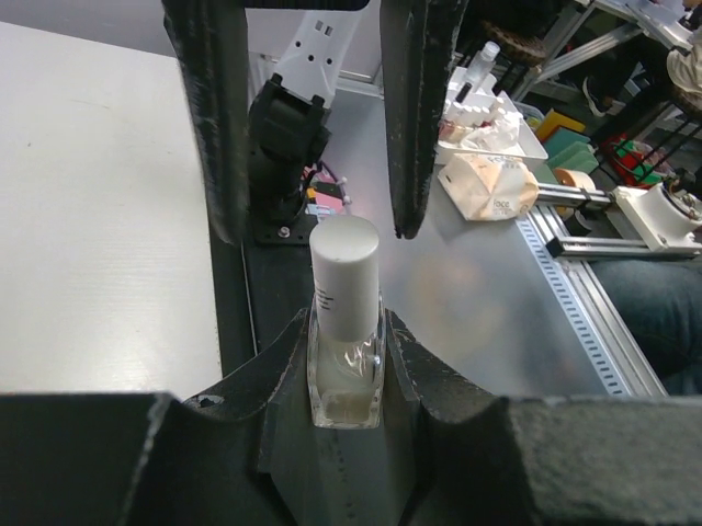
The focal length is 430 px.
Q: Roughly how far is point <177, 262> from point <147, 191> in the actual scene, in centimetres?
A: 10 centimetres.
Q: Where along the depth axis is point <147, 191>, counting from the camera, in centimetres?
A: 49 centimetres.
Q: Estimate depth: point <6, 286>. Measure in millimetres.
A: 374 millimetres.
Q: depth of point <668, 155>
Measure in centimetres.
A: 281 centimetres.
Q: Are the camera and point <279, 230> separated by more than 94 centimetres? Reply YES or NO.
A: NO.
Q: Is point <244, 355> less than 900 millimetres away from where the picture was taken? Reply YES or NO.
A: YES.
